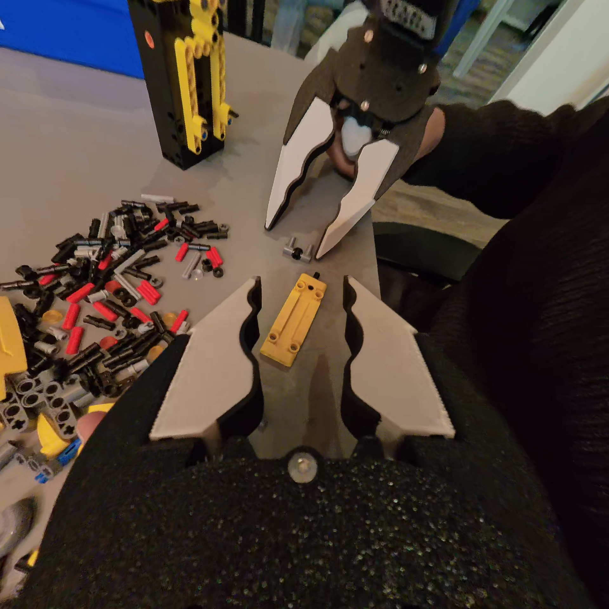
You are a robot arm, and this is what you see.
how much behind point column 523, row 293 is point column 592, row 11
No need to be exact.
1507 mm
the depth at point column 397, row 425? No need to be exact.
64 mm
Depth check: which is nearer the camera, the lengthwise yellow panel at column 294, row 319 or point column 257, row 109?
the lengthwise yellow panel at column 294, row 319
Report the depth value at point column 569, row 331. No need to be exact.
149 mm
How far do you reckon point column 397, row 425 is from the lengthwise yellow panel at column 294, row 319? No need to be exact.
127 mm
